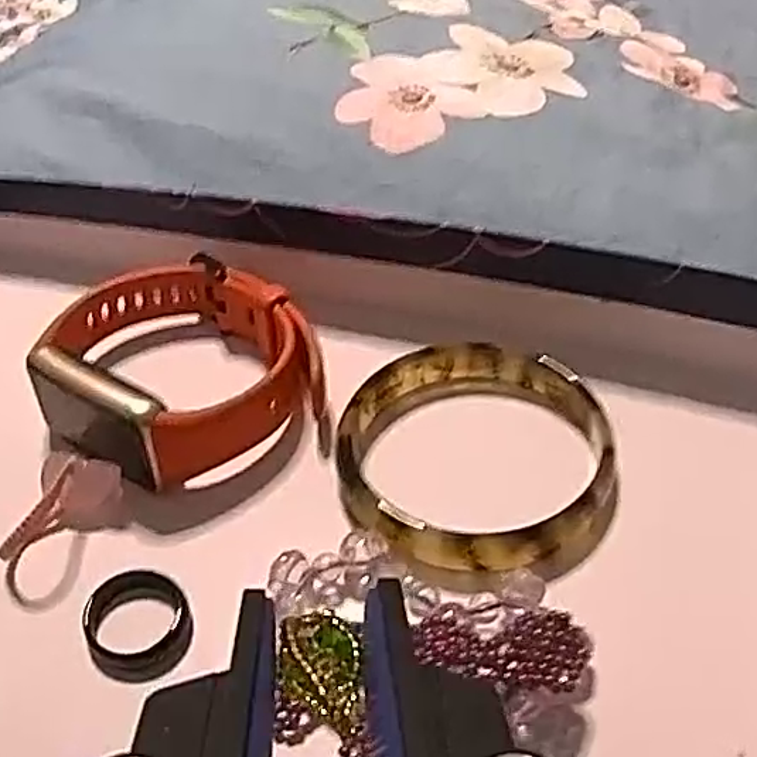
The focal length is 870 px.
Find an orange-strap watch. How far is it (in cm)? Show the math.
Location: (96, 415)
Endpoints: (41, 410), (315, 336)
Apparent size = sqrt((315 - 41)^2 + (410 - 336)^2) = 284 px
Physical size: about 6.7 cm
Distance = focal length * physical size / apparent size = 870 * 6.7 / 284 = 20.5 cm
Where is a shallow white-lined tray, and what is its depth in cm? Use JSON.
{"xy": [742, 600], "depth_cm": 16.0}
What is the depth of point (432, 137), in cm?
42.2
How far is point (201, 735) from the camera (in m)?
0.092
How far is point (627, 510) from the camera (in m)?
0.180
